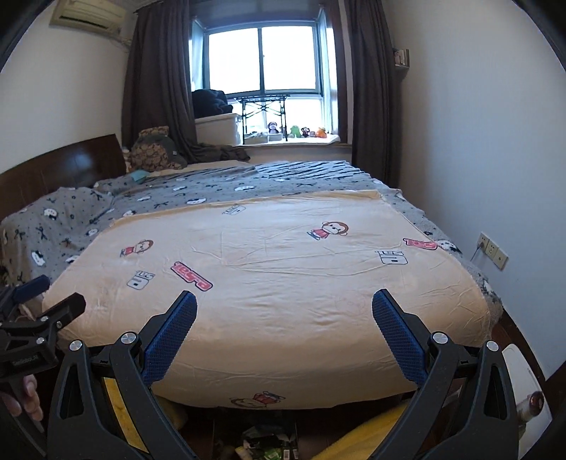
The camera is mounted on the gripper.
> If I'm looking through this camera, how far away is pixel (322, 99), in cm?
219.8
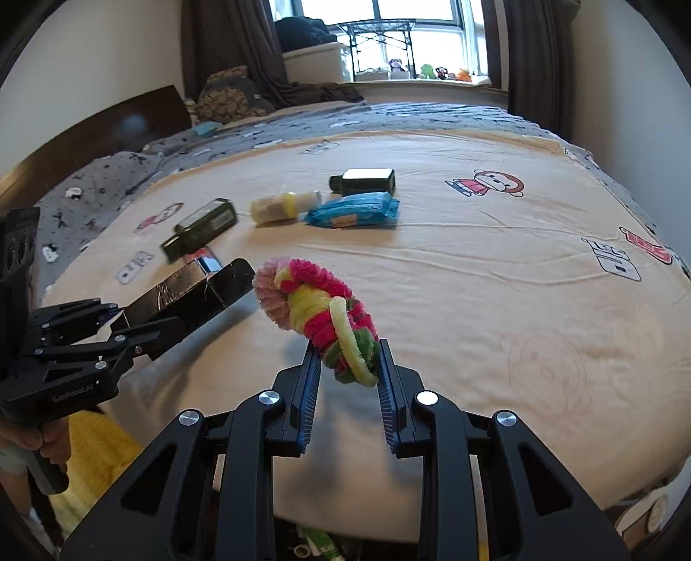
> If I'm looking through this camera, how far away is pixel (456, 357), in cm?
14.3
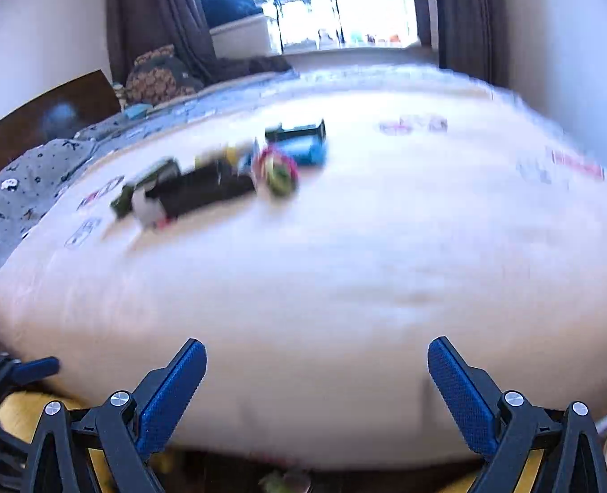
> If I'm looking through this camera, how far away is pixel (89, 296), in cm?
19.6
